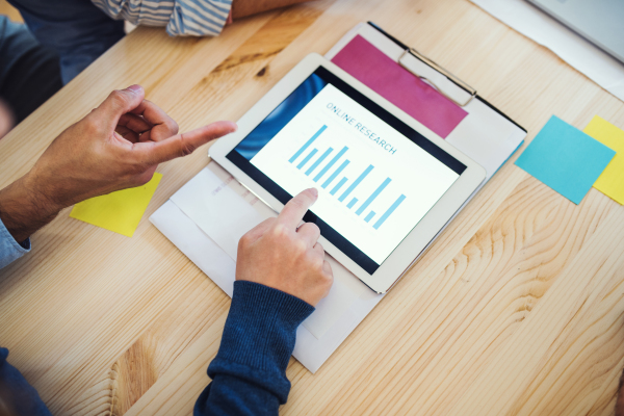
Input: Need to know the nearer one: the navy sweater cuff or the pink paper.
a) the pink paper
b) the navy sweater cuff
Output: b
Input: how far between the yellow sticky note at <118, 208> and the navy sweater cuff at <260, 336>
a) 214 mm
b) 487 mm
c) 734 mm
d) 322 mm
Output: a
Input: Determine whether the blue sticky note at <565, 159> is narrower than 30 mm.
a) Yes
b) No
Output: b
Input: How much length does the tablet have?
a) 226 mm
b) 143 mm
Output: a
